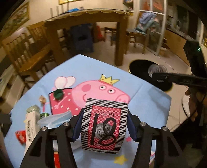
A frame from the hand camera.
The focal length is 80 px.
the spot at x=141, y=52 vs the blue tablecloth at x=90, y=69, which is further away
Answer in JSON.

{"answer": "spot at x=141, y=52"}

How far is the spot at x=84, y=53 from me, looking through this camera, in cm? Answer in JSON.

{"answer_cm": 140.8}

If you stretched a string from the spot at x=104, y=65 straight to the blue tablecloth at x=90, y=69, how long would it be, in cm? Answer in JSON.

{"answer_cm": 5.6}

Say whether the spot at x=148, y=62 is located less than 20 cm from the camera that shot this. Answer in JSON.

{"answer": false}

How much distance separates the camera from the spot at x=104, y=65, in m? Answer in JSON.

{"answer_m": 0.296}

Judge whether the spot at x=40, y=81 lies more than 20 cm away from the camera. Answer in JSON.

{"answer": true}

